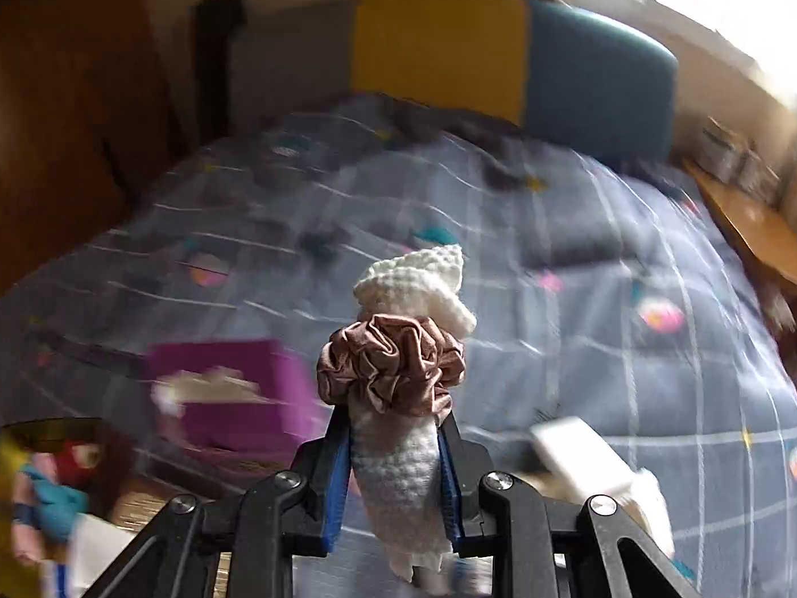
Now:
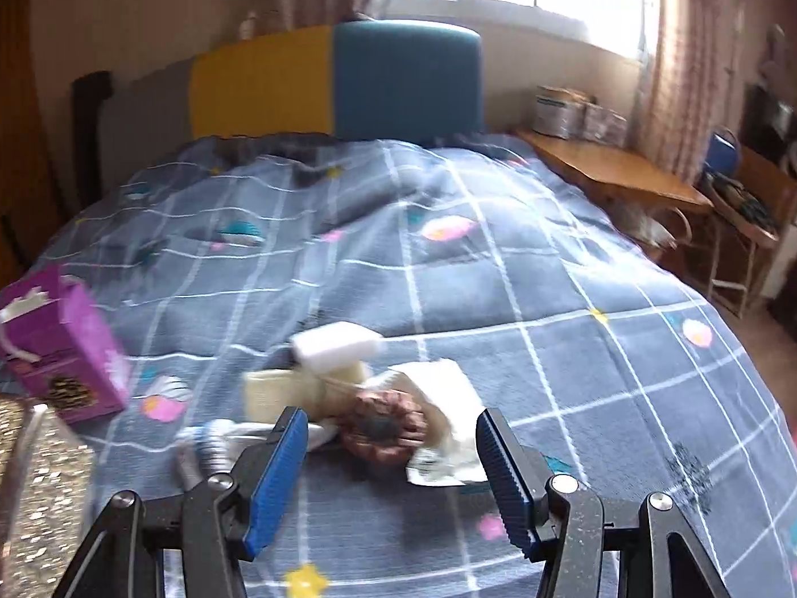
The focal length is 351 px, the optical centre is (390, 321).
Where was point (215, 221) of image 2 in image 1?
[407, 218]
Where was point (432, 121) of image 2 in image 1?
[621, 139]
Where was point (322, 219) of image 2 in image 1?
[531, 250]
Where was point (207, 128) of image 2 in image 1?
[372, 83]
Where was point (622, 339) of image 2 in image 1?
[754, 465]
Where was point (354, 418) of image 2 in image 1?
hidden
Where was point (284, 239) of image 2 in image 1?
[489, 263]
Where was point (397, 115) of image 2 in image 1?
[589, 123]
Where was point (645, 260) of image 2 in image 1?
[777, 360]
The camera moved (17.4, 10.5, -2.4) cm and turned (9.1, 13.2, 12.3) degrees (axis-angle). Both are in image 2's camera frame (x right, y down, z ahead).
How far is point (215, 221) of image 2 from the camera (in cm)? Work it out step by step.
In image 1: (407, 218)
Lens distortion: too large to triangulate
Depth ≈ 49.7 cm
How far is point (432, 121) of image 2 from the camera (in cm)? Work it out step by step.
In image 1: (621, 139)
Lens distortion: too large to triangulate
Depth ≈ 75.3 cm
